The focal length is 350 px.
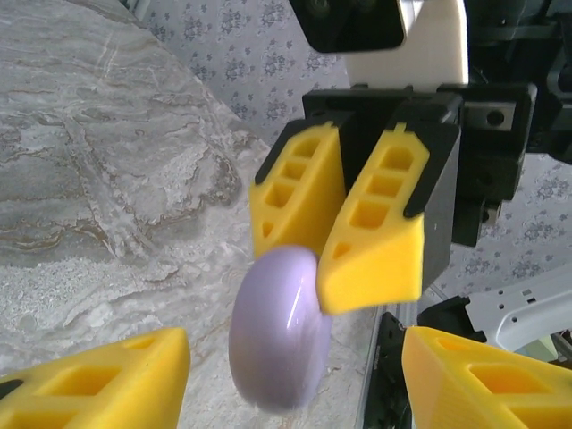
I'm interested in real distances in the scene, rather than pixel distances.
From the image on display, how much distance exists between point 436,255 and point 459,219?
4.2 cm

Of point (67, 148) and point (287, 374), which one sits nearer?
point (287, 374)

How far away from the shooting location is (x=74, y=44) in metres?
0.488

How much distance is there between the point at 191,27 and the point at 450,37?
2.284ft

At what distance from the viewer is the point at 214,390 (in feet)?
1.055

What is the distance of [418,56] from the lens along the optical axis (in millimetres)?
142

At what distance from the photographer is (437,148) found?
113mm

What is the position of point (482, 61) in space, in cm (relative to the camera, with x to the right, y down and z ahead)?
(10.6, -8.5, 19.3)

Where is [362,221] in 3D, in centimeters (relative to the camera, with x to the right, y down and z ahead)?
(2.4, 0.2, 11.6)

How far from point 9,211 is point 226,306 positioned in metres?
0.220

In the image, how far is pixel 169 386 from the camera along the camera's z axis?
7.8cm

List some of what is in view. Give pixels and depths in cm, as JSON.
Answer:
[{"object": "purple case", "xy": [279, 344], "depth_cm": 9.1}]

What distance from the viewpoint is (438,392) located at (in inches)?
2.78

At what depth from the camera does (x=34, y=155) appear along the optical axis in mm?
347

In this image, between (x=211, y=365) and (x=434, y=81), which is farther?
(x=211, y=365)

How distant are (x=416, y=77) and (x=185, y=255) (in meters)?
0.317

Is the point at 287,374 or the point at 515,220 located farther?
the point at 515,220

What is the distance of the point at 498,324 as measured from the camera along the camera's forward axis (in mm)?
377
